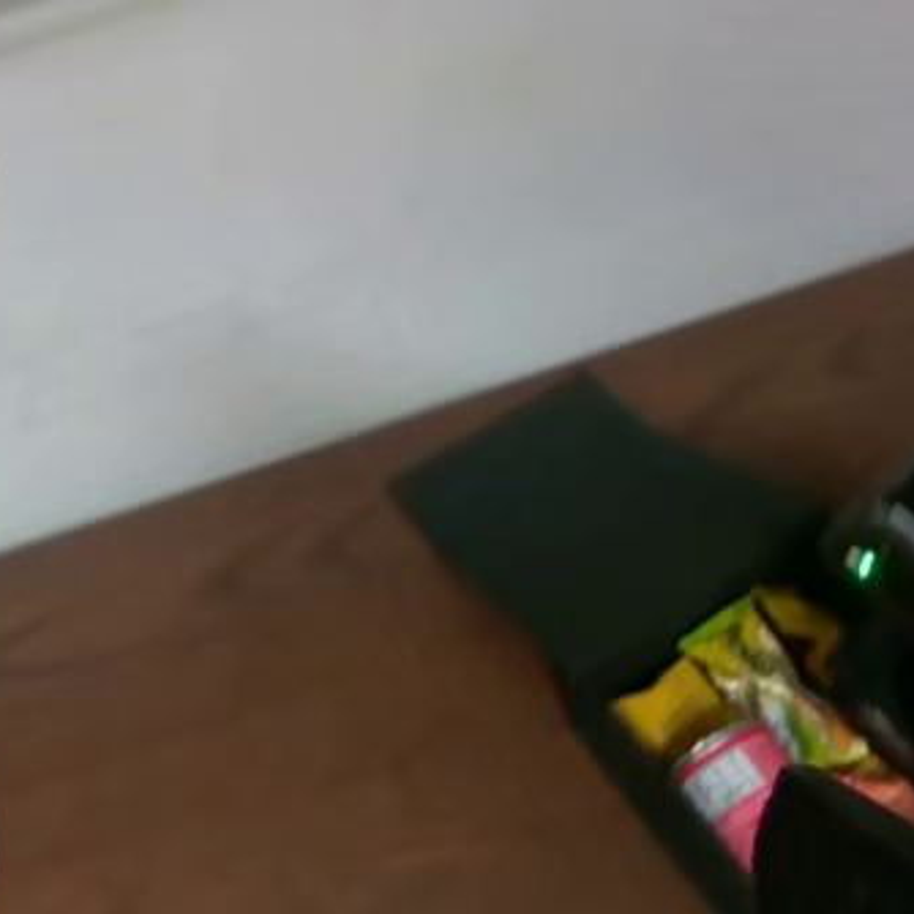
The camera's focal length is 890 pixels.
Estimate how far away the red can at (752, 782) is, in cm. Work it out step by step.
True size ≈ 5.5 cm
Edges: (707, 819), (787, 756)
Size in pixels = √((787 − 707)² + (819 − 756)²) = 102 px
Depth = focal length × true size / size in pixels = 890 × 5.5 / 102 = 48.0 cm
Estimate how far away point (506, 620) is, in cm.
63.2
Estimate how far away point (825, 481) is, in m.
0.656
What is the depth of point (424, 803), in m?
0.566
